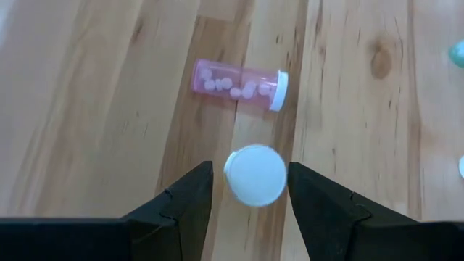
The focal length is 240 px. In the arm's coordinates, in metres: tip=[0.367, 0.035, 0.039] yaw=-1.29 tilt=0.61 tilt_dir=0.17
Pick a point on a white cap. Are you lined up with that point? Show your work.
White cap: at (255, 170)
Where the gripper would land, going straight down: (255, 173)
Gap right in the picture ~ -0.002 m
Gap up in the picture ~ 0.001 m
Picture right, in the arm's axes = (cos(yaw), sin(yaw)) = (cos(-1.29), sin(-1.29)) = (0.277, -0.961)
Picture up, in the arm's axes = (-sin(yaw), cos(yaw)) = (0.961, 0.277)
Move = gap right * picture right + gap up * picture up = -0.002 * (0.277, -0.961) + 0.001 * (0.961, 0.277) = (0.000, 0.002) m
Goal = tip + move = (0.367, 0.035) + (0.000, 0.002) = (0.367, 0.037) m
Length of the move = sqrt(0.000**2 + 0.002**2) = 0.002 m
Lined up (within 0.02 m)? 0.002 < 0.02, so yes
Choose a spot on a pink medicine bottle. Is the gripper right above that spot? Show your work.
Pink medicine bottle: at (229, 82)
Where the gripper would land, going straight down: (255, 173)
Gap right in the picture ~ -0.010 m
Gap up in the picture ~ 0.069 m
Picture right, in the arm's axes = (cos(yaw), sin(yaw)) = (cos(-1.29), sin(-1.29)) = (0.277, -0.961)
Picture up, in the arm's axes = (-sin(yaw), cos(yaw)) = (0.961, 0.277)
Move = gap right * picture right + gap up * picture up = -0.010 * (0.277, -0.961) + 0.069 * (0.961, 0.277) = (0.064, 0.029) m
Goal = tip + move = (0.367, 0.035) + (0.064, 0.029) = (0.431, 0.064) m
Length of the move = sqrt(0.064**2 + 0.029**2) = 0.070 m
Lined up (within 0.02 m)? 0.070 >= 0.02, so no
